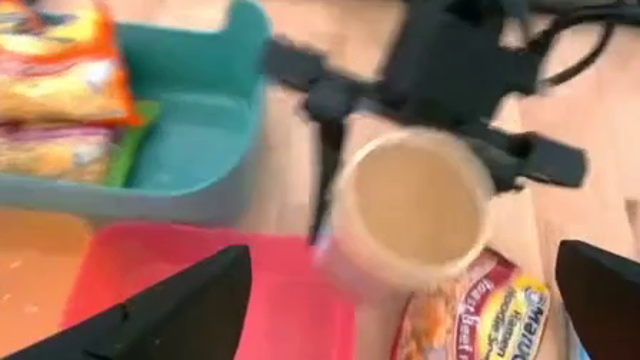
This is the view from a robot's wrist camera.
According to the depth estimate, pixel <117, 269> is 35.7 centimetres from the camera.
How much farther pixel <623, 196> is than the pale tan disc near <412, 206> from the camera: 23.6 centimetres.
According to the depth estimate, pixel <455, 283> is 34.1 centimetres from the camera.
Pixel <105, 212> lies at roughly 31.8 centimetres from the camera.
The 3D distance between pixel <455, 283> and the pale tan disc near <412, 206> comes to 18.1 centimetres.
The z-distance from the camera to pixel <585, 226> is 40.5 centimetres.
